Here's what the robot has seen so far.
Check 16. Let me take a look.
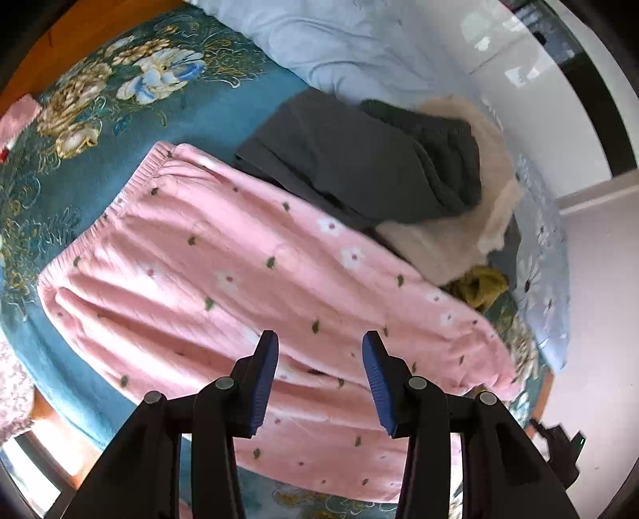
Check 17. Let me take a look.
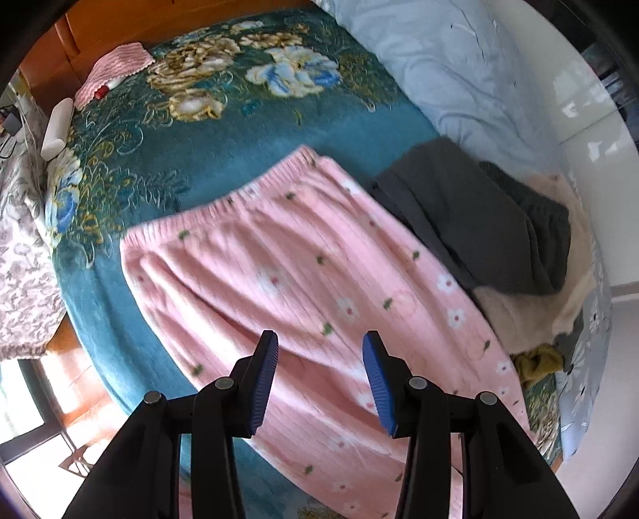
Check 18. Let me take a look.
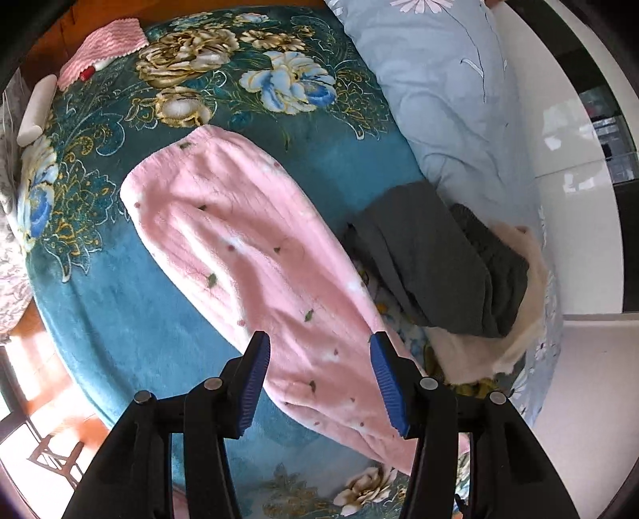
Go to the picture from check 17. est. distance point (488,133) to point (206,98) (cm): 56
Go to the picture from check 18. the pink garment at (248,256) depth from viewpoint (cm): 28
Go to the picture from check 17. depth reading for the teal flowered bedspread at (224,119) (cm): 32
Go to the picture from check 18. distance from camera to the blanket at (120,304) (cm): 24
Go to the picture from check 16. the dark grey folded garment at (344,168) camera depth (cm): 28
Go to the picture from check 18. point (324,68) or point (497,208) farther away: point (497,208)
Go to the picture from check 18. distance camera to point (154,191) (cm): 23
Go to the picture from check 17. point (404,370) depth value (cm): 8
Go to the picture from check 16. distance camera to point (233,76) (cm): 34
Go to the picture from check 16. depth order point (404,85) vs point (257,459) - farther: point (404,85)
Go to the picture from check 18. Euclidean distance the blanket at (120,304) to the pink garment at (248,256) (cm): 19
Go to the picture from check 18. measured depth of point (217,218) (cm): 27
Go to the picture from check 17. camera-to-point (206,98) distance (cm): 32
